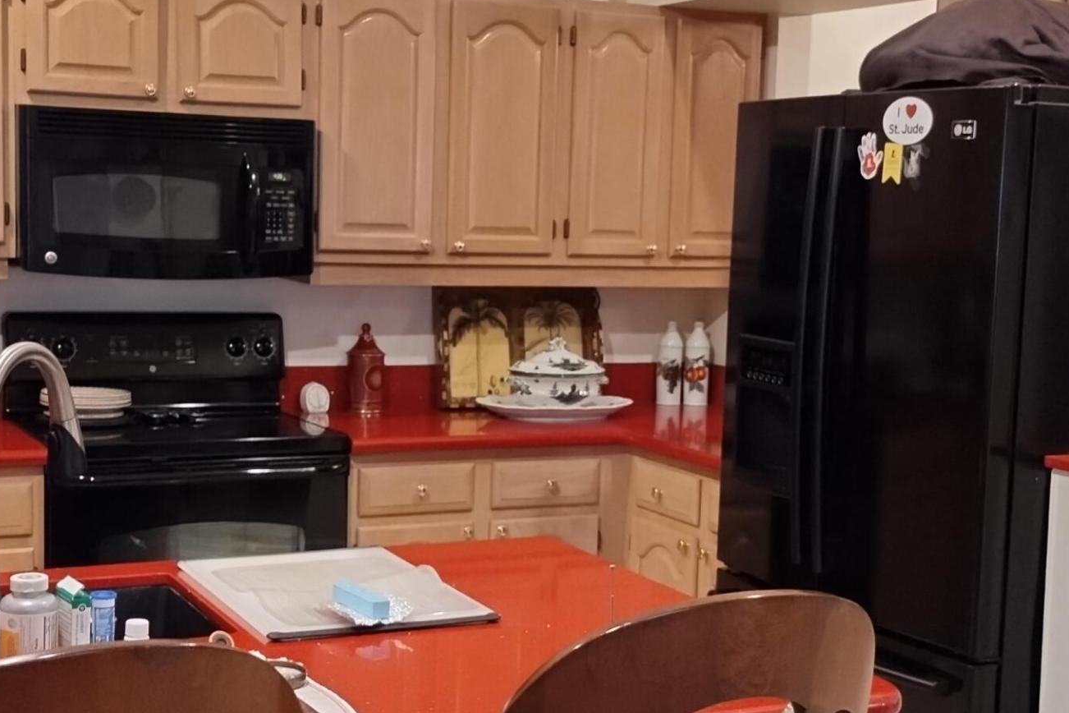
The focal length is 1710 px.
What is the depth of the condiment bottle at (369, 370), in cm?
491.2
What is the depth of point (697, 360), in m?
5.37
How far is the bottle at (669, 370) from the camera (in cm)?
545.3
